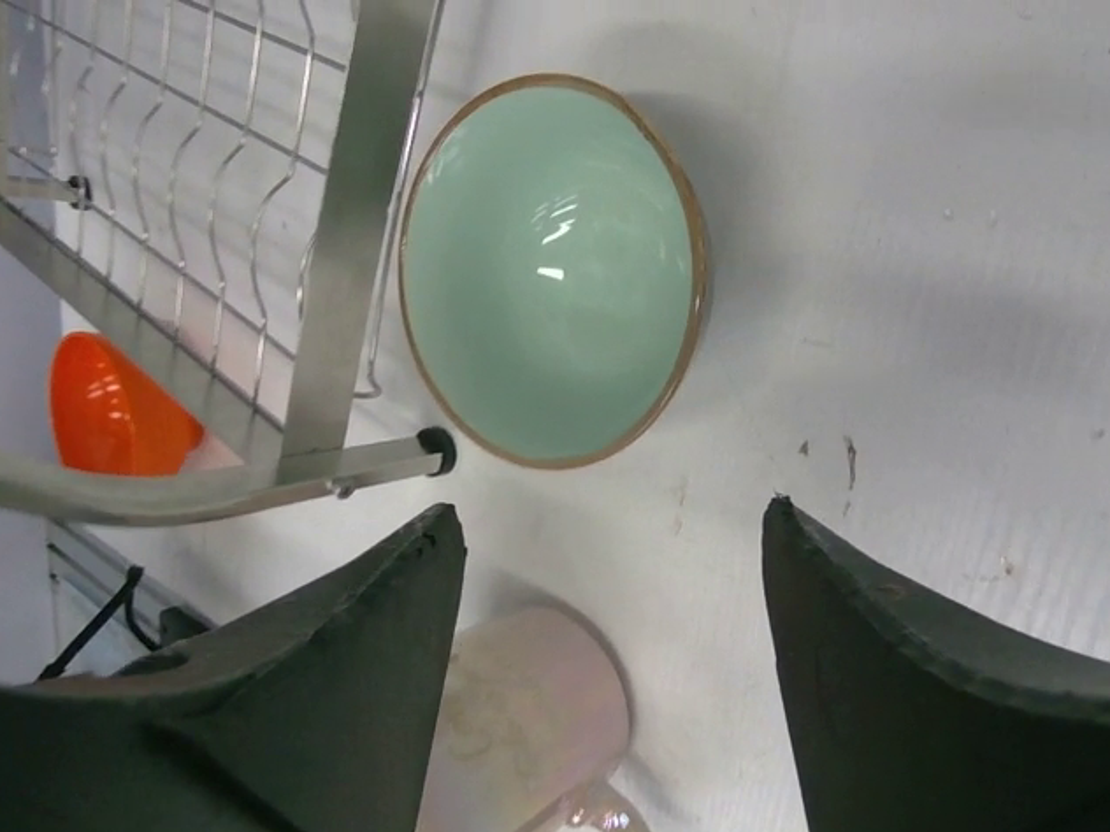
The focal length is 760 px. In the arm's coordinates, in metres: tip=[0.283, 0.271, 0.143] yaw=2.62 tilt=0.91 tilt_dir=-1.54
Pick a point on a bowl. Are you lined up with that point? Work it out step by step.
Bowl: pixel (552, 236)
Going straight down, the gripper lands at: (830, 434)
Error right in the image ≈ -0.097 m
Error up in the image ≈ 0.069 m
Image right, in the arm's axes = (cos(yaw), sin(yaw)) = (cos(2.62), sin(2.62)) = (-0.867, 0.498)
Image up, in the arm's axes = (-sin(yaw), cos(yaw)) = (-0.498, -0.867)
Move = error right × image right + error up × image up = -0.097 × (-0.867, 0.498) + 0.069 × (-0.498, -0.867) = (0.050, -0.108) m
New position = tip + move = (0.283, 0.271) + (0.050, -0.108) = (0.333, 0.163) m
Length of the move = √(0.050² + (-0.108)²) = 0.119 m
Lined up (within 0.02 m)? 0.119 ≥ 0.02, so no
